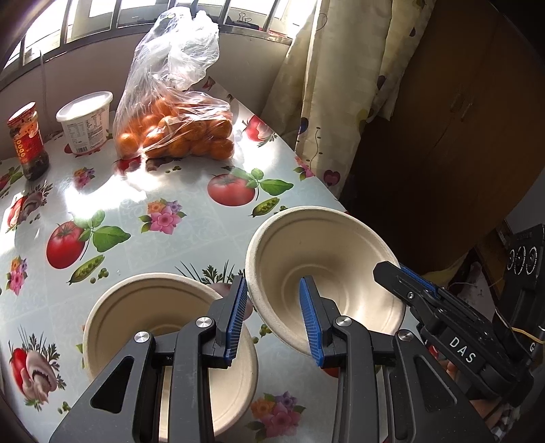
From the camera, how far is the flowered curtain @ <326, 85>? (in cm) 36.7 cm
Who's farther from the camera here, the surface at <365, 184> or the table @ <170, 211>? the surface at <365, 184>
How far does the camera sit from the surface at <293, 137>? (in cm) 64.0 cm
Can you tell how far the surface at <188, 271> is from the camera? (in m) 0.204 m
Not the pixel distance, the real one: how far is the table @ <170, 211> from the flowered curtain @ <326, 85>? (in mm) 402 mm
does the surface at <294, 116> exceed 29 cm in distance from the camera yes
